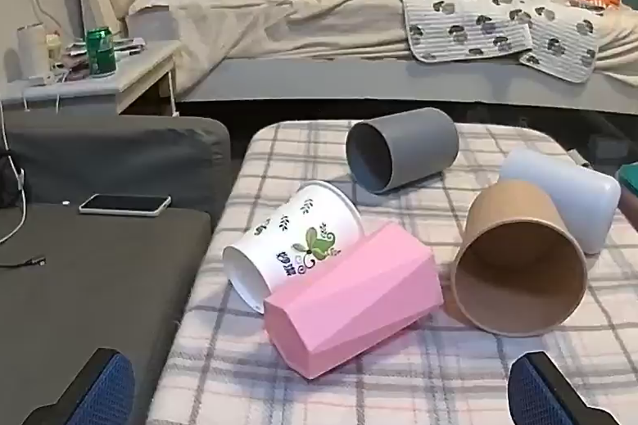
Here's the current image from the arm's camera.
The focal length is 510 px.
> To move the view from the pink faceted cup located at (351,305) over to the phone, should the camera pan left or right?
left
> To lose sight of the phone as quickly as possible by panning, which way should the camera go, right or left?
right
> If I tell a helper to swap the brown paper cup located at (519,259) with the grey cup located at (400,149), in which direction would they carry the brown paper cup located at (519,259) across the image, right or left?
left
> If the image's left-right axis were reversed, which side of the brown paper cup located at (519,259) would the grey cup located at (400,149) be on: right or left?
right
